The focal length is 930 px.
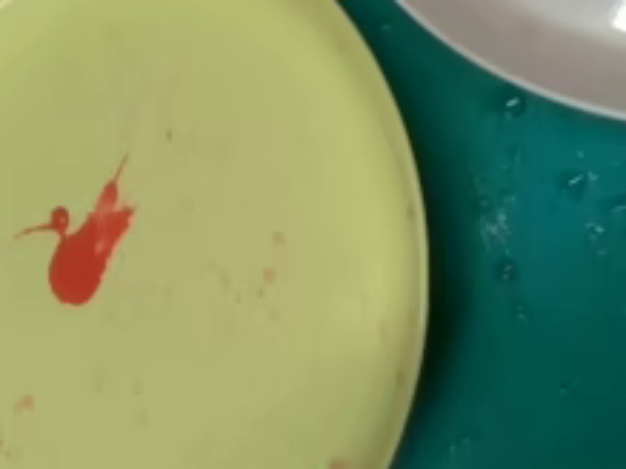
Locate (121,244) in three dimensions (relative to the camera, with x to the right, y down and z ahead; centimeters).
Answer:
(-4.9, 0.2, 23.6)

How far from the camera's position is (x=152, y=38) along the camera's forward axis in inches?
9.10

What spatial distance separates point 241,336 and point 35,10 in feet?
0.345

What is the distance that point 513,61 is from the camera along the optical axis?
185mm

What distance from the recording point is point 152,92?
23.2 centimetres

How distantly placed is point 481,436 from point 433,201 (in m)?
0.053

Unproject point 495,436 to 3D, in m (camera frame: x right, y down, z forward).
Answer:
(0.040, 0.044, 0.208)

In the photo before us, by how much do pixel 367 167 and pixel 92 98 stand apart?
0.080 metres

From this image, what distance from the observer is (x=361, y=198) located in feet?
0.680

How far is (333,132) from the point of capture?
21.0cm

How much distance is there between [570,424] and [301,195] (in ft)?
0.250

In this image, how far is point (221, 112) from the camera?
0.223 meters

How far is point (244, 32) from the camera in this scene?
8.61 inches

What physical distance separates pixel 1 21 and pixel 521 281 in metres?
0.155

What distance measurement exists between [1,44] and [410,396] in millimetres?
148

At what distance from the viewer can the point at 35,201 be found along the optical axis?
247 millimetres

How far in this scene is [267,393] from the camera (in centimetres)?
21.9

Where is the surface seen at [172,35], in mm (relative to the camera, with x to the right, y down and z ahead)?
(-35, -50, 228)
